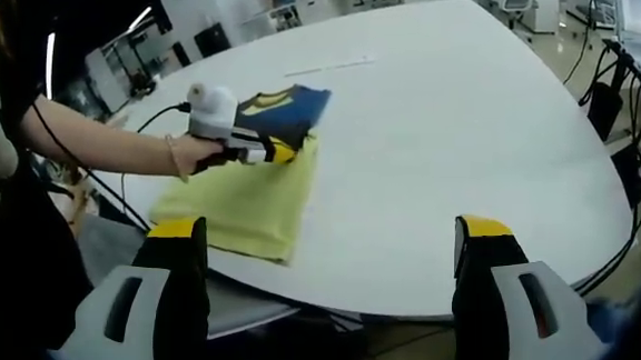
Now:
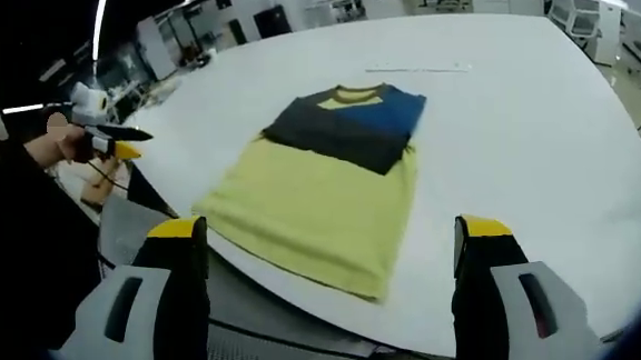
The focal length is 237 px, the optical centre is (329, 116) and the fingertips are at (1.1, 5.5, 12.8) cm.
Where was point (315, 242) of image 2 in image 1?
[239, 222]
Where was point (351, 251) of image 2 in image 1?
[264, 225]
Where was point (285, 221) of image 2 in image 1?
[218, 209]
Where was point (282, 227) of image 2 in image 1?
[217, 215]
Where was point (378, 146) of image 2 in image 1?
[285, 138]
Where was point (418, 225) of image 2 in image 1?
[317, 198]
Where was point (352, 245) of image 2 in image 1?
[264, 220]
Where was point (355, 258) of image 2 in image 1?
[267, 231]
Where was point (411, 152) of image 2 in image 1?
[311, 140]
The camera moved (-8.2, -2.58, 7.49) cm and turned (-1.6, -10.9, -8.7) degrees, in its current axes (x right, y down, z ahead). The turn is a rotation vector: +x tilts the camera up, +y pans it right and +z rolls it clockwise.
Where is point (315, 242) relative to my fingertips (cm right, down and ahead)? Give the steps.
Same point in image 1: (239, 222)
Lens distortion: large, but it has little effect on this depth
Corrected for the turn = (239, 222) rotated by (1.6, 10.9, 8.7) degrees = (275, 198)
Parallax in y = 198 - 242 = -44 px
Pixels from centre = 198 - 116 = 82 px
Depth = (focal length * move down - pixels from centre * move ahead) / parallax = (237 * (-2.58) - 82 * 7.49) / (-44) = (-611.46 - 614.18) / (-44) = -1225.64 / (-44) = 27.9 cm
Right of the camera: about -1.8 cm
Down from the camera: about 16.6 cm
From the fingertips = (right, down, depth) - fingertips = (-1.8, 16.6, 27.9) - (1.1, 5.5, 12.8) = (-2.9, 11.1, 15.1) cm
Is that point where the fingertips would close? no
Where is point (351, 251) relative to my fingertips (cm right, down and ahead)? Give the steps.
Same point in image 1: (264, 225)
Lens distortion: too large to triangulate
Depth: about 25.2 cm
Right of the camera: about 2.6 cm
Down from the camera: about 16.4 cm
From the fingertips = (right, down, depth) - fingertips = (2.6, 16.4, 25.2) - (1.1, 5.5, 12.8) = (1.5, 10.9, 12.4) cm
Is that point where the fingertips would close? no
